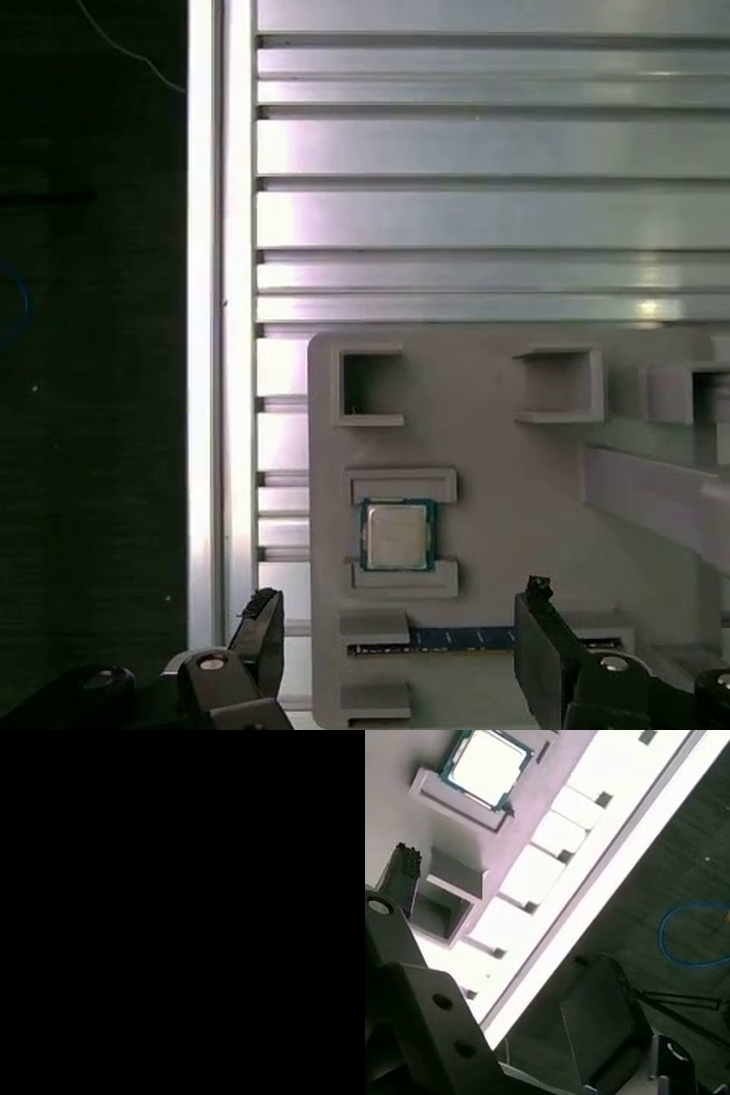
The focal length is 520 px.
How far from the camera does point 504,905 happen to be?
33.8 centimetres

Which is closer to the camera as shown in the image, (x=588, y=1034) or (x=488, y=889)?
(x=588, y=1034)

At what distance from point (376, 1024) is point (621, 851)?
258 mm

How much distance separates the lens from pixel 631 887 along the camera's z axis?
1.296 metres

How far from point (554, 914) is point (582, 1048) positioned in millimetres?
203

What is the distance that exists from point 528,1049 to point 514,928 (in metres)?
1.222

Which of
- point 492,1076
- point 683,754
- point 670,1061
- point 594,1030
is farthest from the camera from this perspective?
point 683,754

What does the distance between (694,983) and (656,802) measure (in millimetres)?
1207

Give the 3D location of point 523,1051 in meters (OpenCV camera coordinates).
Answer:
(-0.070, 0.409, 1.503)

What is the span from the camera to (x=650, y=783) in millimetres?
314

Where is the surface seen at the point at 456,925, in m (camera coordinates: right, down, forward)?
(-0.052, 0.007, 0.291)

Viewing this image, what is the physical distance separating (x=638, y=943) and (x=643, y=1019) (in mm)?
1249

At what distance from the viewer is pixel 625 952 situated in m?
1.383

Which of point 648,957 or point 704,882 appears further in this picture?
point 648,957

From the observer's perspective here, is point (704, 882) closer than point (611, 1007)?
No

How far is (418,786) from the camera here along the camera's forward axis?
27.8 centimetres

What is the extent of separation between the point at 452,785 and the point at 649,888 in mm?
1063

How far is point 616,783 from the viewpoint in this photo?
0.311m

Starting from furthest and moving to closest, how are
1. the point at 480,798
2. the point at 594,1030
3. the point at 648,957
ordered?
the point at 648,957, the point at 480,798, the point at 594,1030

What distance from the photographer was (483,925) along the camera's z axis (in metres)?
0.342

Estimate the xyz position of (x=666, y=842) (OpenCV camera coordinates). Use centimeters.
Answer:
(26.7, -15.7, 125.3)

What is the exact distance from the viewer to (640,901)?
51.83 inches

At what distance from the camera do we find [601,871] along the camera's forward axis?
1.095 feet
